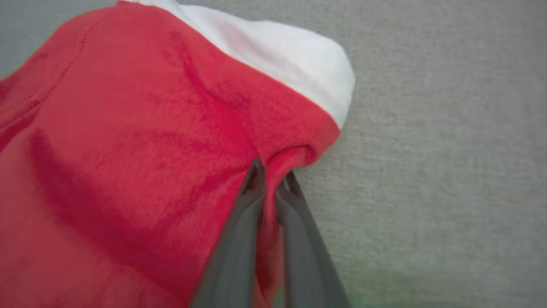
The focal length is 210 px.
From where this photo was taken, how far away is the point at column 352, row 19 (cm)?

Roughly 14.5 cm.

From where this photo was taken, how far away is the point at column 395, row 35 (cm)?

Roughly 13.8 cm.

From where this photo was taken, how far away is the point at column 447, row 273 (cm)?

Roughly 9.5 cm.

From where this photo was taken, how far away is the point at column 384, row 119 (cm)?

Roughly 11.9 cm.

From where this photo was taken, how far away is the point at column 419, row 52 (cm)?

Roughly 13.3 cm.

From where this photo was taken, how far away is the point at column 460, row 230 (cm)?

Roughly 10.0 cm.

